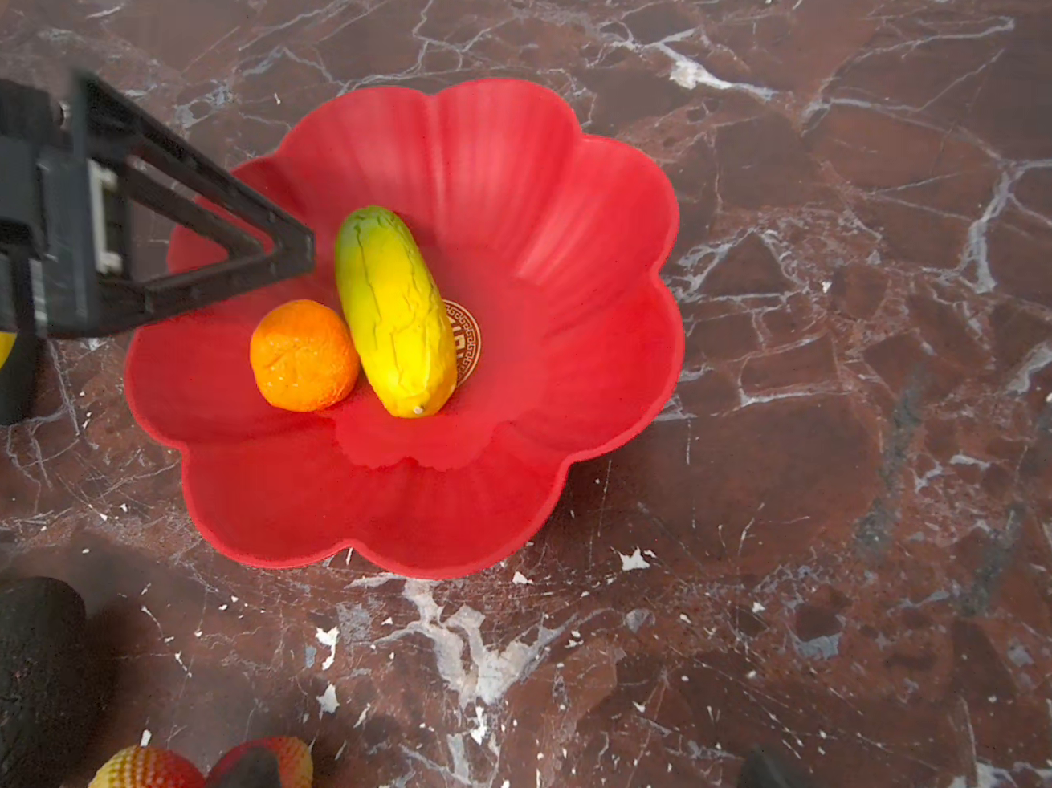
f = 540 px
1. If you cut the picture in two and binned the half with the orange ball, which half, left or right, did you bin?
Left.
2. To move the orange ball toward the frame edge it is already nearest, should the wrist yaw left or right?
Right.
